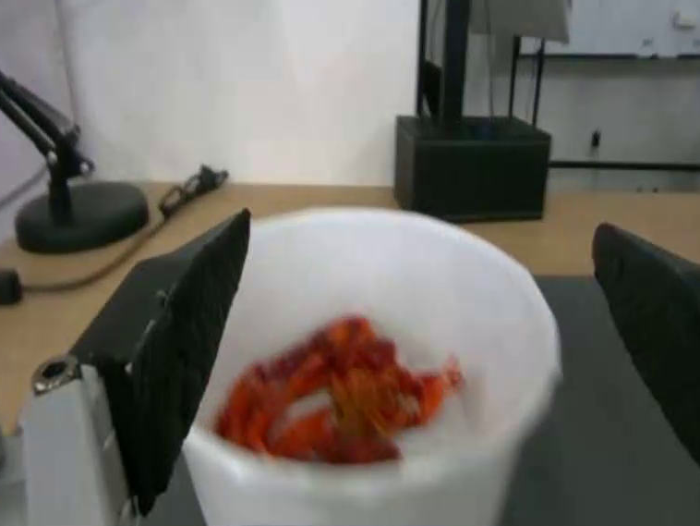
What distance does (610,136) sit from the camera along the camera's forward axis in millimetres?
3009

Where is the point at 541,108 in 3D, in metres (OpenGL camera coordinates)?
(1.311, 0.791, -2.954)

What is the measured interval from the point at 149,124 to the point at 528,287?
2.132 feet

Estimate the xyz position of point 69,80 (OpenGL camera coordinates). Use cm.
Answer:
(-42.6, 20.9, -71.3)

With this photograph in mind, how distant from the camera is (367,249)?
36.9 centimetres

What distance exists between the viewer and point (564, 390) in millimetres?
361

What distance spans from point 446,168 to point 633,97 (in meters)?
3.067

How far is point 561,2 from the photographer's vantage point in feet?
5.088

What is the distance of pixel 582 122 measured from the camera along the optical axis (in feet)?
9.804

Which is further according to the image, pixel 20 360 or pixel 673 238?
pixel 673 238

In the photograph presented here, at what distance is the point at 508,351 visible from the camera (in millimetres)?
278

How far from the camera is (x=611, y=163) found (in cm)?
301.8

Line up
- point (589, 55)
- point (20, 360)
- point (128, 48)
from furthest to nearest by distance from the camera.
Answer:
point (589, 55)
point (128, 48)
point (20, 360)

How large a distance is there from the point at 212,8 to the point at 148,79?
0.133 metres

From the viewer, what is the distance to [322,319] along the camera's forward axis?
1.231 feet

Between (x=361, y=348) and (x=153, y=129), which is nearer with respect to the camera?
(x=361, y=348)

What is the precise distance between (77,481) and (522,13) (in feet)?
6.416

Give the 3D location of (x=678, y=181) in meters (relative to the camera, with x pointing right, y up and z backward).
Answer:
(2.320, 0.429, -2.980)

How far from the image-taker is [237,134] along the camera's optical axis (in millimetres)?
734

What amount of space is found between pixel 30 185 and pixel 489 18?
5.651 ft

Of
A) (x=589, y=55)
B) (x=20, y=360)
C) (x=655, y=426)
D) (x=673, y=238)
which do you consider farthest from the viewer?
(x=589, y=55)

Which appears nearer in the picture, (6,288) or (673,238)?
(6,288)

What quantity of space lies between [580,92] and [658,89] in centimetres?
55.1
